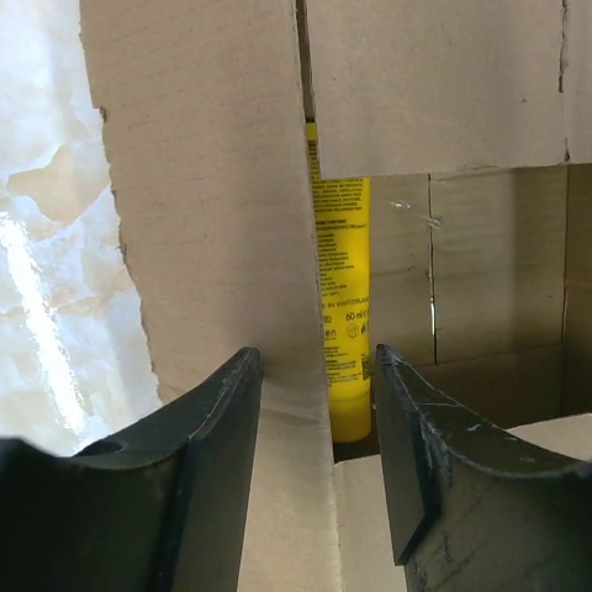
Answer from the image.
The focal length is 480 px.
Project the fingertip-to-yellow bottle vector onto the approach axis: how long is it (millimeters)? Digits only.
77
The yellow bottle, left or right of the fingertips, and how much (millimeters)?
right: 10
